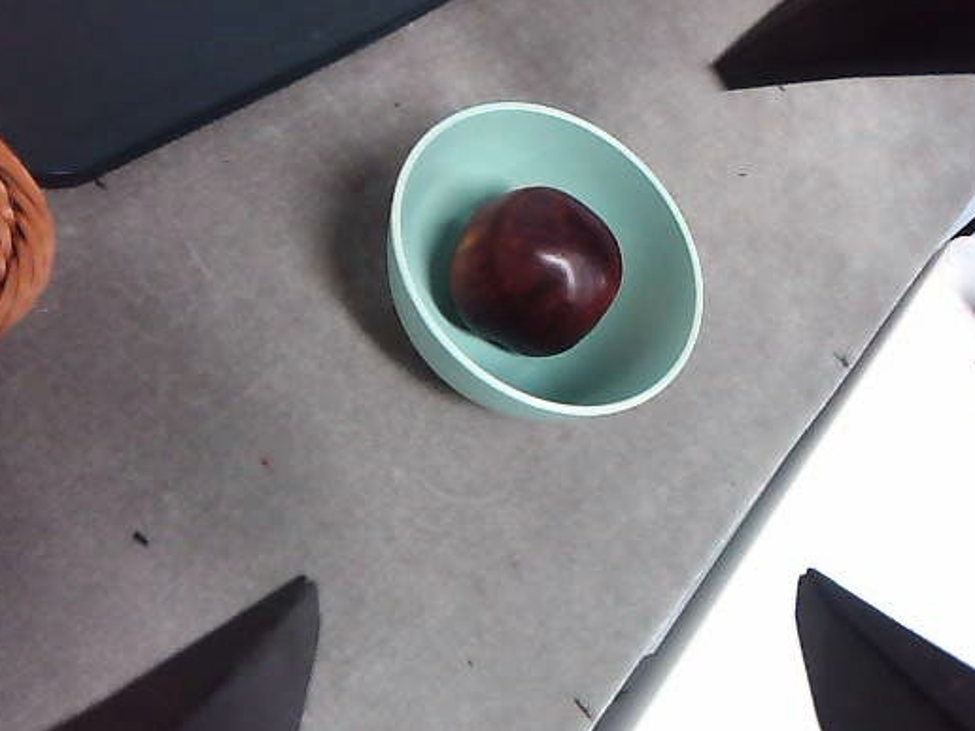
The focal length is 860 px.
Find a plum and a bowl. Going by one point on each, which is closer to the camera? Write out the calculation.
Plum: pixel (537, 271), depth ≈ 29.6 cm
Bowl: pixel (658, 248), depth ≈ 33.8 cm
Compare the depths: 29.6 < 33.8
Answer: plum
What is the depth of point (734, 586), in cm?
35.4
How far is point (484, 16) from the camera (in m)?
0.39
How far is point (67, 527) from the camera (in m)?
0.26
